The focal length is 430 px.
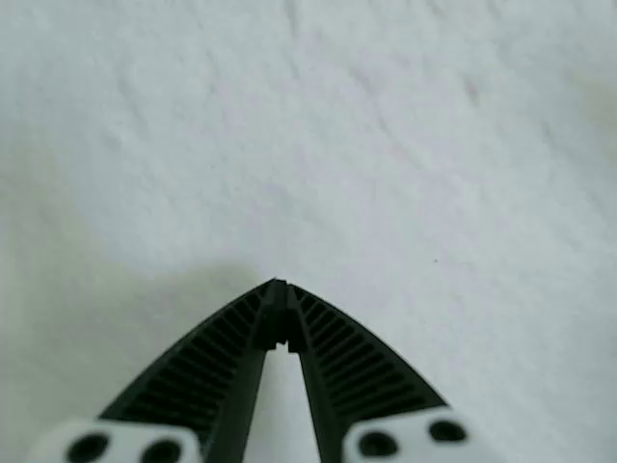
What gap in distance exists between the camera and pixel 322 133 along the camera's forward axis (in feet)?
0.48

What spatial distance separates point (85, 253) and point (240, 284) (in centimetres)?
5.2

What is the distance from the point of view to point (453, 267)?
14.0cm

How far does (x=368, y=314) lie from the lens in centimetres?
13.8

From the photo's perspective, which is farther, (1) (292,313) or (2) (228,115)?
(2) (228,115)

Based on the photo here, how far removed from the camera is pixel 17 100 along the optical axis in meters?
0.15

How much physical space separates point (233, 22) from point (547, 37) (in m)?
0.11

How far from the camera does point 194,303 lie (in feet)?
0.46

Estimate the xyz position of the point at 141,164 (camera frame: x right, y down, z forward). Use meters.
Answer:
(-0.056, -0.022, 0.148)

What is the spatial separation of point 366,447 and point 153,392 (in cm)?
4.2

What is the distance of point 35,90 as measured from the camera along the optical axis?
0.503 feet

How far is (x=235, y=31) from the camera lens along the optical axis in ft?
0.51

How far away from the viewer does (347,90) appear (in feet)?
0.49

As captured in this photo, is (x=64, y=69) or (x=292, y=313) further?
(x=64, y=69)

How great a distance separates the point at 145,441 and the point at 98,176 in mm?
103

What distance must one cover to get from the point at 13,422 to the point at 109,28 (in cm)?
13.6

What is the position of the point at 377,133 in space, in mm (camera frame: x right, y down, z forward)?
(23, -33, 147)

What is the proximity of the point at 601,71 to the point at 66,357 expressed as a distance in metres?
0.20

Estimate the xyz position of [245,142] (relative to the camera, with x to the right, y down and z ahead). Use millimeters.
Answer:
(-21, -30, 148)

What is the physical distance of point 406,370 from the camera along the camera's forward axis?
0.09 m
